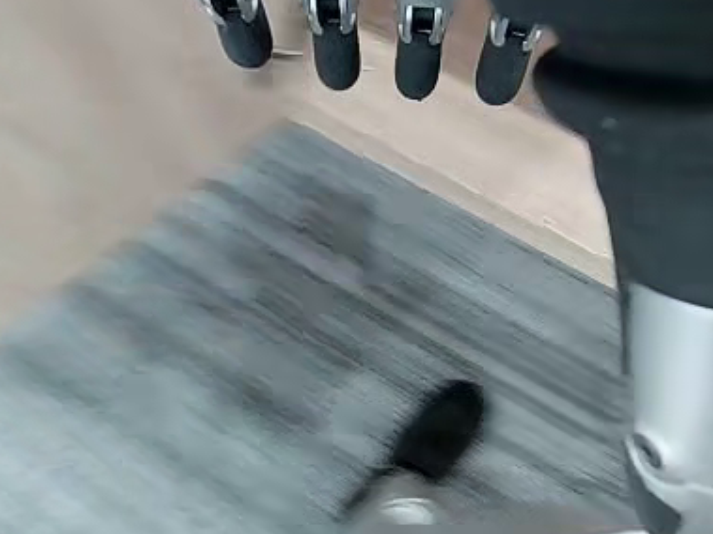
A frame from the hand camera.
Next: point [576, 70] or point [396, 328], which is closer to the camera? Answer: point [576, 70]
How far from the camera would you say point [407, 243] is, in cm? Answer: roughly 62.6 centimetres
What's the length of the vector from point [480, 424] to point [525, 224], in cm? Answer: roughly 20.1 centimetres
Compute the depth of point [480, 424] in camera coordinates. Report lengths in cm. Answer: roughly 57.9 centimetres
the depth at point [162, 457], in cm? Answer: roughly 57.8 centimetres
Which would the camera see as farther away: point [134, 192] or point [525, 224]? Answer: point [525, 224]
